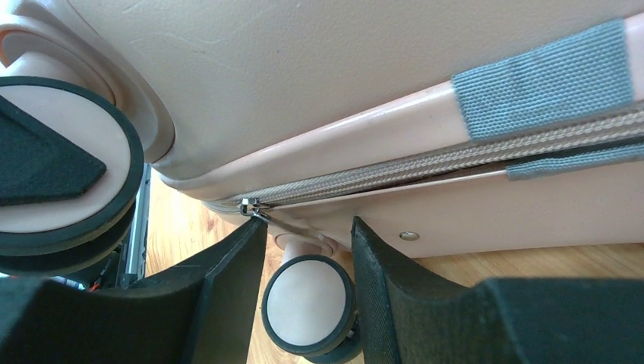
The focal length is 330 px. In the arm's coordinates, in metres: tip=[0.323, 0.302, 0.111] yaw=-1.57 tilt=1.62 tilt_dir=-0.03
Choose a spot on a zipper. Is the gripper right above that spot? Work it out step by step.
Zipper: pixel (616, 127)
Spot straight below the gripper: (306, 223)
Offset right in the picture ≈ 0.104 m
Offset up in the picture ≈ -0.027 m (measured parallel to the ground, though from here the point appears above the landing spot)
Picture right, in the arm's axes = (cos(yaw), sin(yaw)) = (cos(-1.57), sin(-1.57)) = (0.001, -1.000)
Picture up, in the arm's axes = (-sin(yaw), cos(yaw)) = (1.000, 0.001)
Move = offset right · picture right + offset up · picture up = 0.104 · (0.001, -1.000) + (-0.027) · (1.000, 0.001) = (-0.027, -0.104) m
New position = tip + move = (0.323, 0.302) + (-0.027, -0.104) = (0.296, 0.198) m
Length of the move = √((-0.027)² + (-0.104)²) = 0.107 m
Lined up (within 0.02 m)? 0.107 ≥ 0.02, so no
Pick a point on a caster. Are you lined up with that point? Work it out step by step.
Caster: pixel (309, 312)
Spot straight below the gripper: (306, 223)
Offset right in the picture ≈ -0.029 m
Offset up in the picture ≈ -0.019 m
Picture right, in the arm's axes = (cos(yaw), sin(yaw)) = (cos(-1.57), sin(-1.57)) = (0.001, -1.000)
Picture up, in the arm's axes = (-sin(yaw), cos(yaw)) = (1.000, 0.001)
Move = offset right · picture right + offset up · picture up = -0.029 · (0.001, -1.000) + (-0.019) · (1.000, 0.001) = (-0.019, 0.029) m
New position = tip + move = (0.323, 0.302) + (-0.019, 0.029) = (0.304, 0.331) m
Length of the move = √((-0.019)² + 0.029²) = 0.035 m
Lined up (within 0.02 m)? 0.035 ≥ 0.02, so no
